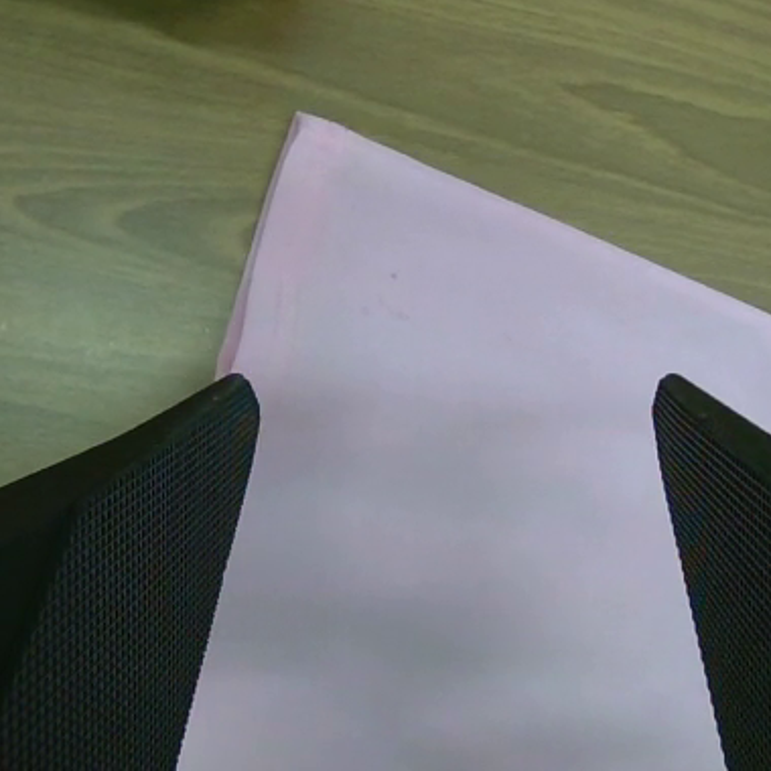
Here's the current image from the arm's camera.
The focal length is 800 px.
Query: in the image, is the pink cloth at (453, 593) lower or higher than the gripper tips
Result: Lower.
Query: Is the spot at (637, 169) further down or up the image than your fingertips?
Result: Up.
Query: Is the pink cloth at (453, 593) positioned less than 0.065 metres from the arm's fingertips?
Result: No.
